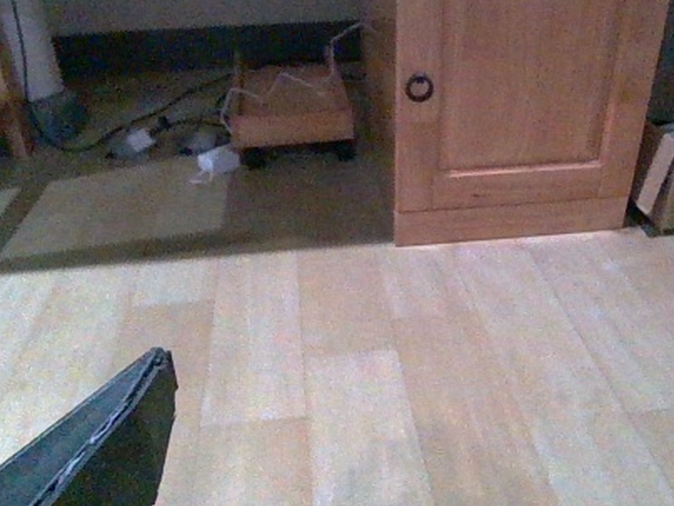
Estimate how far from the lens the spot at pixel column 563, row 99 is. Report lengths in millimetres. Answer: around 978 millimetres
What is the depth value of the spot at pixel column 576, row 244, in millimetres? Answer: around 1078 millimetres
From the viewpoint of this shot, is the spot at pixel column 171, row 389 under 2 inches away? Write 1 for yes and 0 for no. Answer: 0
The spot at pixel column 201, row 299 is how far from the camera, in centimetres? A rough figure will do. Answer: around 102 centimetres
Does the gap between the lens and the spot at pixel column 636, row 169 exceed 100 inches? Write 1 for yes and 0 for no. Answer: 0
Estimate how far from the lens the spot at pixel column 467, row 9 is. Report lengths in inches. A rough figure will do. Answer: around 35 inches
